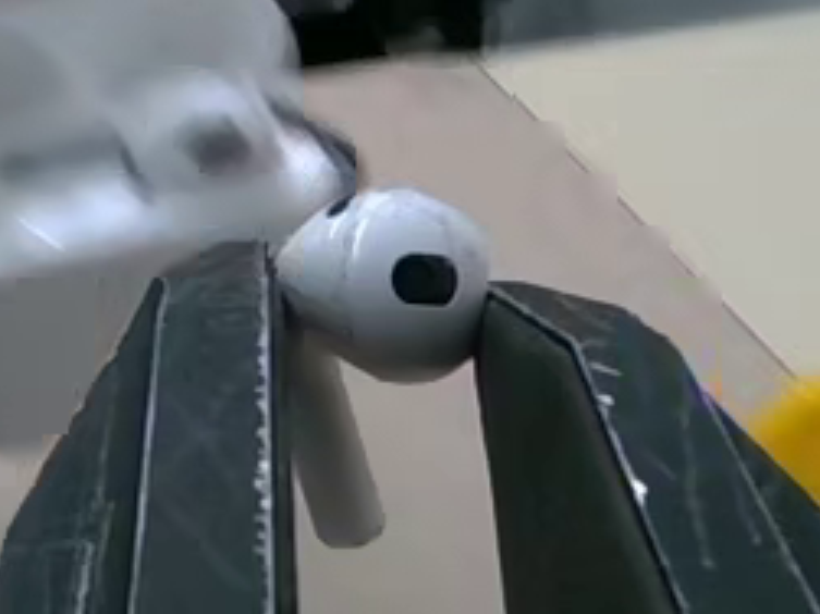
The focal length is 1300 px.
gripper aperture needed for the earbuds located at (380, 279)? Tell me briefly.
About 1.5 centimeters, judging by the image.
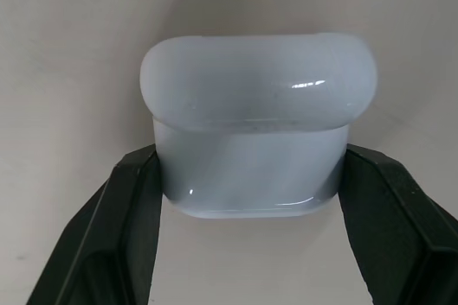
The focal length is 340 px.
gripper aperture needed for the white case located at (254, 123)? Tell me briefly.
About 4.6 centimeters, judging by the image.
